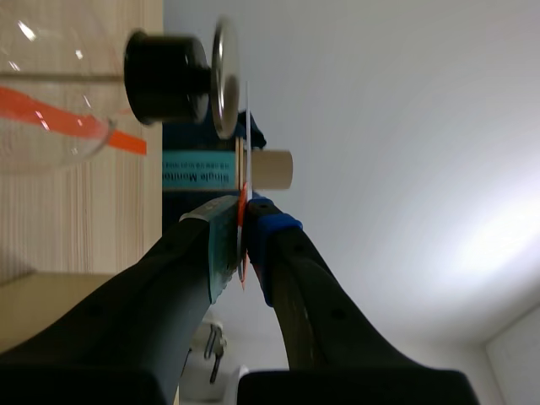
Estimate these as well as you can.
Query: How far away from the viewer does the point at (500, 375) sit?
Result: approximately 2184mm
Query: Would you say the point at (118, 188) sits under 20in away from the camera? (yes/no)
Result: yes
